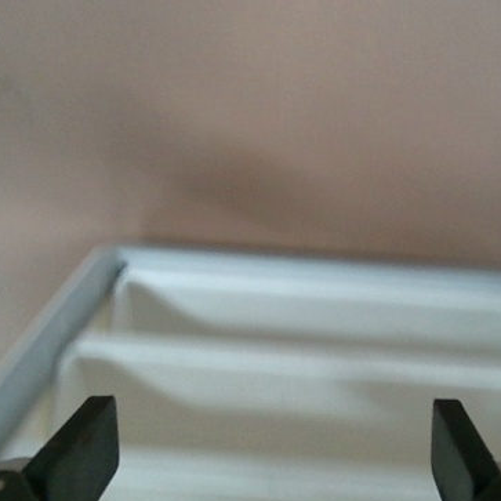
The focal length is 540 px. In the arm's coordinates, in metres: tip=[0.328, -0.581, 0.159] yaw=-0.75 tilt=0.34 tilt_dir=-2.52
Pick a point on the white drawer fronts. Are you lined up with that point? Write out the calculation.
White drawer fronts: pixel (318, 366)
Spot straight below the gripper: (309, 215)
Gap right in the picture ≈ 0.009 m
Gap up in the picture ≈ -0.038 m
Picture right, in the arm's axes = (cos(yaw), sin(yaw)) = (cos(-0.75), sin(-0.75)) = (0.732, -0.682)
Picture up, in the arm's axes = (-sin(yaw), cos(yaw)) = (0.682, 0.732)
Move = gap right * picture right + gap up * picture up = 0.009 * (0.732, -0.682) + (-0.038) * (0.682, 0.732) = (-0.019, -0.034) m
Goal = tip + move = (0.328, -0.581) + (-0.019, -0.034) = (0.309, -0.615) m
Length of the move = sqrt((-0.019)^2 + (-0.034)^2) = 0.039 m
Lined up (within 0.02 m)? 0.039 >= 0.02, so no
